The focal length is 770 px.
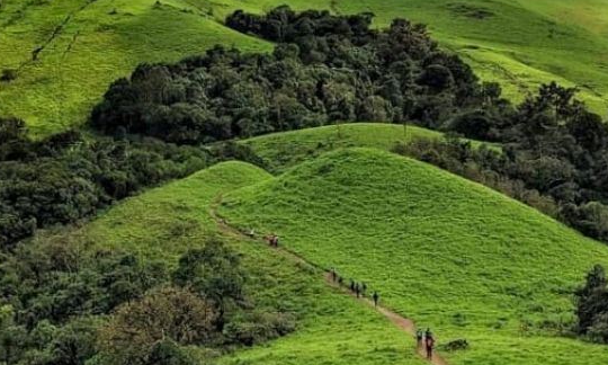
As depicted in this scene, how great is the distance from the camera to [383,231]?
2745 inches

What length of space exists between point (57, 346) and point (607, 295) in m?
36.6

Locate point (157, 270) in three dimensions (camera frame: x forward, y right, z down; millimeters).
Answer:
(61164, -11767, 7091)

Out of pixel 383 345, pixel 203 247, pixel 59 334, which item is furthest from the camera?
pixel 203 247

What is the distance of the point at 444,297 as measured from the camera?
56.2 metres

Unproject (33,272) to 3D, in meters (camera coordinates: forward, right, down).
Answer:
(65.37, -23.28, 7.70)

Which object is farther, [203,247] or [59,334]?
[203,247]

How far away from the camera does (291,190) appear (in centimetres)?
7992

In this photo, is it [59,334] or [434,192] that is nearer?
[59,334]

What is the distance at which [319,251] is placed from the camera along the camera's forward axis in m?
66.4

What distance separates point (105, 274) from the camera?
61.2 metres

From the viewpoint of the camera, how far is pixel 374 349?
44.7 meters

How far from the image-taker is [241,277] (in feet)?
192

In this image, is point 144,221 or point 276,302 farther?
point 144,221

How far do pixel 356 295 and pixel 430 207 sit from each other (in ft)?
61.7

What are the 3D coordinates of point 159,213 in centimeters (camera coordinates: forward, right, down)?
(7766, -1466, 316)

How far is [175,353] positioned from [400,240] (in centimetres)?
2772

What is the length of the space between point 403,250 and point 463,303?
441 inches

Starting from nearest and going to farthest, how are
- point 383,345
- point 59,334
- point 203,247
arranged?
point 383,345 < point 59,334 < point 203,247

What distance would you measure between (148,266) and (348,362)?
24625 mm

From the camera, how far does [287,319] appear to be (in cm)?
5422

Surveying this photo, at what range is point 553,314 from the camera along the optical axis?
52591 millimetres

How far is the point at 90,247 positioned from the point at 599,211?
158ft
